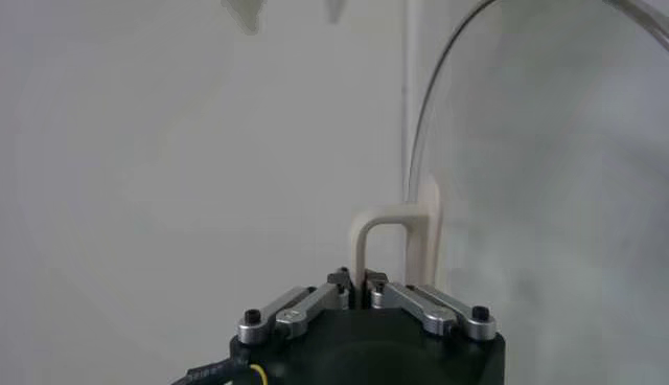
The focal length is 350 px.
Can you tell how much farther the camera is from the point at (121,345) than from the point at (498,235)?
32.8cm
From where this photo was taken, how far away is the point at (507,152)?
26.0cm
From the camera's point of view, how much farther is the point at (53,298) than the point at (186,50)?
8.4cm
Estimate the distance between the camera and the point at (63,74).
48.8cm
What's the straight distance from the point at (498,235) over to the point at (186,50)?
47.3cm
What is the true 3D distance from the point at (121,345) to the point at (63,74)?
45.5cm
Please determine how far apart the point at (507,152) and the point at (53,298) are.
71.3cm
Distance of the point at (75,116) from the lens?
50.4cm
